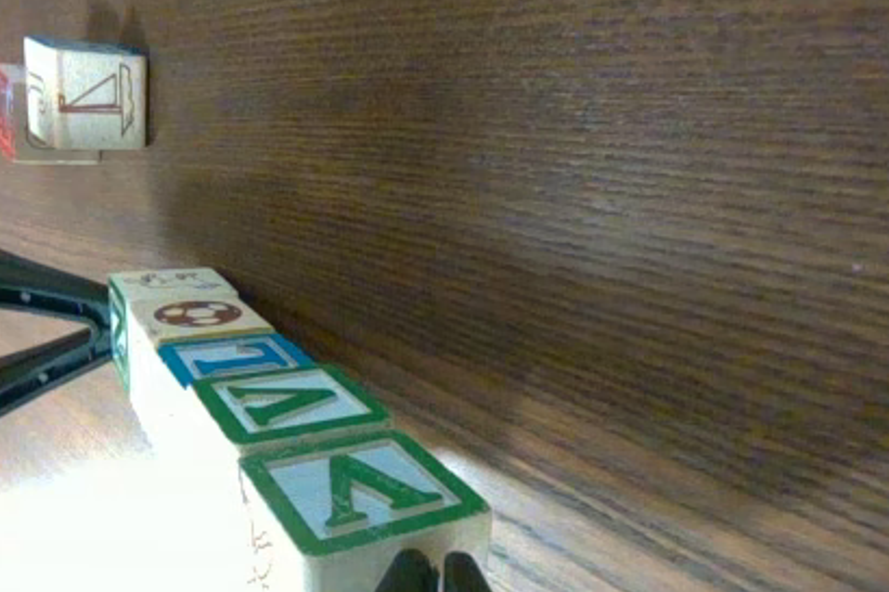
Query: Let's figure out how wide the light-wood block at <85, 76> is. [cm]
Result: 3.5 centimeters
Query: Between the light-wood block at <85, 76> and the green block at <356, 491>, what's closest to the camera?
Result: the green block
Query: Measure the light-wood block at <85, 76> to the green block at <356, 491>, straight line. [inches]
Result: 7.1 inches
